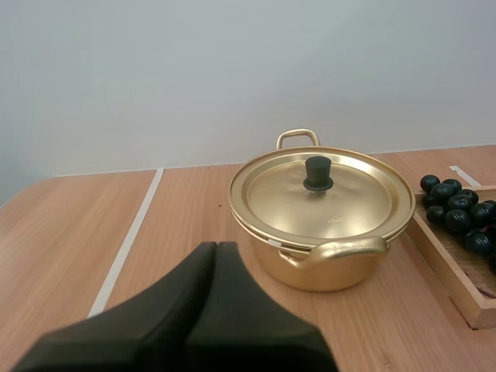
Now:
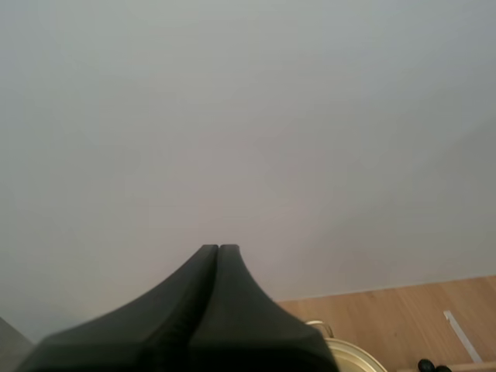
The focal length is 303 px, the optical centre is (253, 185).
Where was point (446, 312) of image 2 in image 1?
[452, 166]
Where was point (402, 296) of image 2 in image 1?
[403, 157]
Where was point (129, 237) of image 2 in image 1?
[94, 36]
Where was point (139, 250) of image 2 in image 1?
[105, 60]
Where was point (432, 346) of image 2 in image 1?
hidden
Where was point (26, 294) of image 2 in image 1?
out of view
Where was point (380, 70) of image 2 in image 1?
out of view
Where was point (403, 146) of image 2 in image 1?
out of view
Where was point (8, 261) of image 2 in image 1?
out of view
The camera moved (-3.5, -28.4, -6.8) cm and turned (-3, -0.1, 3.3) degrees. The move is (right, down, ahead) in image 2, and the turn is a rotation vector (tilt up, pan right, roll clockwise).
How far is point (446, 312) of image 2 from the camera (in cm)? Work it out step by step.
Same point in image 1: (452, 166)
Lens distortion: small
With the camera's turn undone = (452, 166) rotated by (3, 0.1, -3.3) degrees = (452, 138)
Shift in y = 138 - 312 = -174 px
Pixels from centre = 138 - 185 = -47 px
Depth = (focal length × move down - pixels from centre × move ahead) / shift = (303 × (-28.4) - (-47) × (-6.8)) / (-174) = (-8605.2 - 319.6) / (-174) = -8924.8 / (-174) = 51.3 cm
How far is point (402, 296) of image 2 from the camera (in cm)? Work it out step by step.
Same point in image 1: (403, 157)
Lens distortion: small
With the camera's turn undone = (403, 157) rotated by (3, 0.1, -3.3) degrees = (402, 132)
Shift in y = 132 - 296 = -164 px
Pixels from centre = 132 - 185 = -53 px
Depth = (focal length × move down - pixels from centre × move ahead) / shift = (303 × (-28.4) - (-53) × (-6.8)) / (-164) = (-8605.2 - 360.4) / (-164) = -8965.6 / (-164) = 54.7 cm
